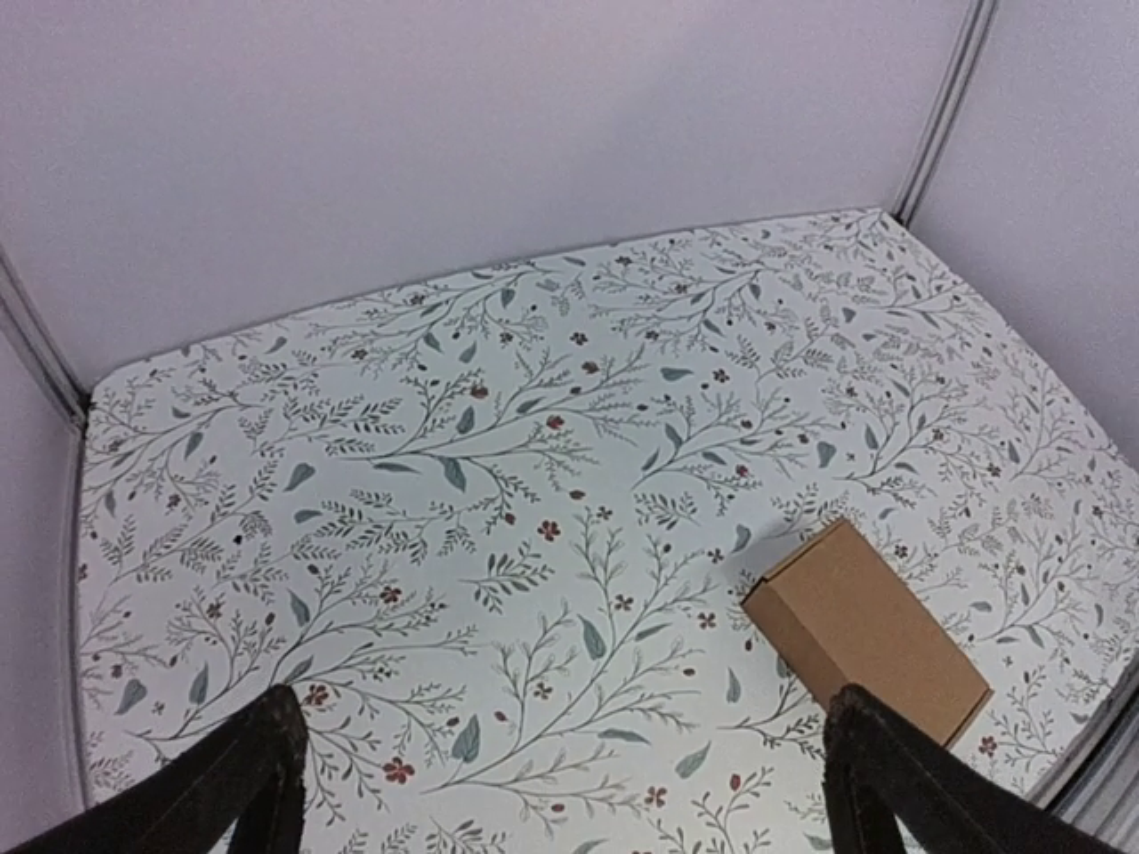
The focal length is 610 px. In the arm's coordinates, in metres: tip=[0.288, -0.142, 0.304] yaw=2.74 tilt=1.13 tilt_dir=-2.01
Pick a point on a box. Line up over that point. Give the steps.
Box: pixel (844, 621)
Going straight down, the gripper lands at: (524, 813)
Offset right in the picture ≈ 0.210 m
Offset up in the picture ≈ 0.110 m
Picture right, in the arm's axes = (cos(yaw), sin(yaw)) = (cos(2.74), sin(2.74)) = (-0.920, 0.391)
Picture up, in the arm's axes = (-sin(yaw), cos(yaw)) = (-0.391, -0.920)
Move = offset right × picture right + offset up × picture up = 0.210 × (-0.920, 0.391) + 0.110 × (-0.391, -0.920) = (-0.236, -0.019) m
Target = tip + move = (0.288, -0.142) + (-0.236, -0.019) = (0.052, -0.161) m
Distance to move = √((-0.236)² + (-0.019)²) = 0.237 m
Lined up to begin with (within 0.02 m)? 0.237 ≥ 0.02, so no
